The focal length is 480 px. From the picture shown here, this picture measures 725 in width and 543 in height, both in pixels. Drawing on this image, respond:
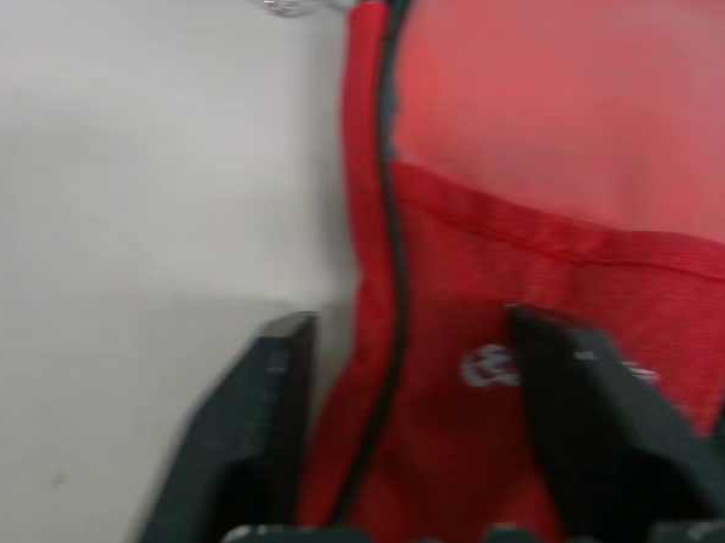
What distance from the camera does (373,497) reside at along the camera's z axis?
0.088m

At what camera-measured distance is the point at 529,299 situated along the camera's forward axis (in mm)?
104

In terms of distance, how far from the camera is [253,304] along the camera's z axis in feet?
0.371

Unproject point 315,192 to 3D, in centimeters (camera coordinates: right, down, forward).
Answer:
(-1.2, -2.1, 12.6)

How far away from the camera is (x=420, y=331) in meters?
0.098

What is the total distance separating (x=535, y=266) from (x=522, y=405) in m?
0.030

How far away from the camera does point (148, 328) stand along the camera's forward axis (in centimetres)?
10.9

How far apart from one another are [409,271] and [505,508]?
0.161 feet

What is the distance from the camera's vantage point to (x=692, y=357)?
0.310ft

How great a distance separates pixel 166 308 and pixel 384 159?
6.2 cm

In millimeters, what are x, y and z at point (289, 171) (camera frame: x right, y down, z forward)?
(-19, -27, 127)

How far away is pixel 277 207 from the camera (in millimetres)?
123

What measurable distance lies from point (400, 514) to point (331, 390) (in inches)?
1.06

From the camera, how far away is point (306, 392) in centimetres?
8.8

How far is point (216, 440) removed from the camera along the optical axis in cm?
6.2

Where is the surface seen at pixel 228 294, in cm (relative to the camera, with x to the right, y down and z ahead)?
(-3.2, 0.5, 11.3)

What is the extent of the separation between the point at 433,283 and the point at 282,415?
45 millimetres

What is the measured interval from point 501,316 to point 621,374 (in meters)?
0.033
